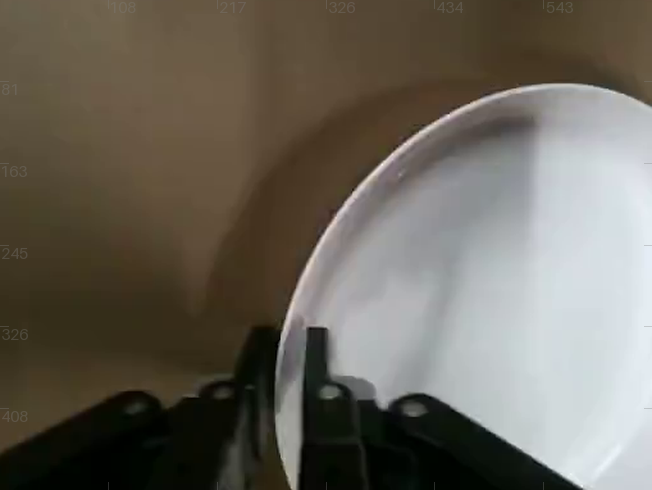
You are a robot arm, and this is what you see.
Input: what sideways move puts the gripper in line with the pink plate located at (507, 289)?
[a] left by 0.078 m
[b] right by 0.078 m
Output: b
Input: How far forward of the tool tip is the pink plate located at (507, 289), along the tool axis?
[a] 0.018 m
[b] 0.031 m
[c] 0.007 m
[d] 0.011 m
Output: b
